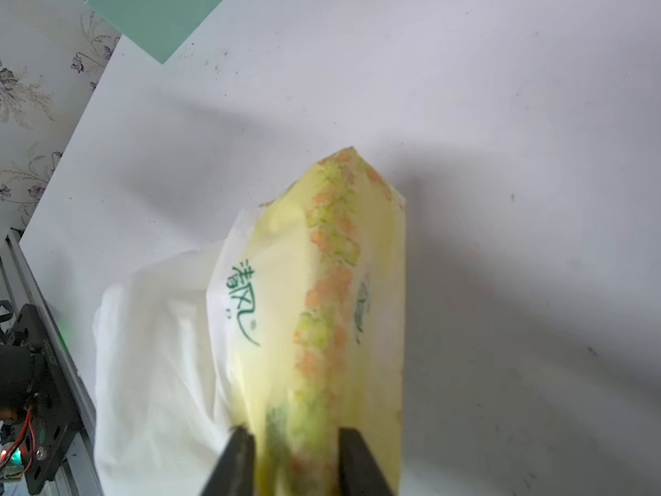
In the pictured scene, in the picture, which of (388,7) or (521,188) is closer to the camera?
(521,188)

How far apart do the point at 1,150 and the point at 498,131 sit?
63.1 centimetres

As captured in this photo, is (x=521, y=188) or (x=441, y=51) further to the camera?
(x=441, y=51)

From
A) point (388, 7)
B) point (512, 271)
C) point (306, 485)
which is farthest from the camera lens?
point (388, 7)

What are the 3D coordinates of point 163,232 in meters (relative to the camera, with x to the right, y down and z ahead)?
(-0.139, -0.012, 0.289)

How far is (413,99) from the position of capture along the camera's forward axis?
204 millimetres

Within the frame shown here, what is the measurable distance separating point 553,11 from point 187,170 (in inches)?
9.91

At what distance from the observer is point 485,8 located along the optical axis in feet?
0.650

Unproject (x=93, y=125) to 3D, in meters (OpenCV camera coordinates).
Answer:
(-0.304, -0.146, 0.433)

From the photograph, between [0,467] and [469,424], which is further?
[0,467]

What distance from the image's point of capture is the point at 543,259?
155mm

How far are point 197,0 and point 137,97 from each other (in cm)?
11.8

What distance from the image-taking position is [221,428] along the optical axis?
0.349ft

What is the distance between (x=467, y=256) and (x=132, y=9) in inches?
14.57

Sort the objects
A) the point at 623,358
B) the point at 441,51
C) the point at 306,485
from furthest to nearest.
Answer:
the point at 441,51 → the point at 623,358 → the point at 306,485

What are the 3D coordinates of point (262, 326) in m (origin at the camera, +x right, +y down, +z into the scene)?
(-0.018, 0.019, 0.096)

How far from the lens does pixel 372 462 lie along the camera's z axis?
0.272ft

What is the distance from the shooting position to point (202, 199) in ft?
0.900

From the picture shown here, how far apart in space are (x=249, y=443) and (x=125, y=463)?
6.7cm

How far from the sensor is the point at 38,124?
49.4 cm

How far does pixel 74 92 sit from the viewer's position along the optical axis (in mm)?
514

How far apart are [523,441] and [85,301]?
350mm

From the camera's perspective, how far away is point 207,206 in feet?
0.883
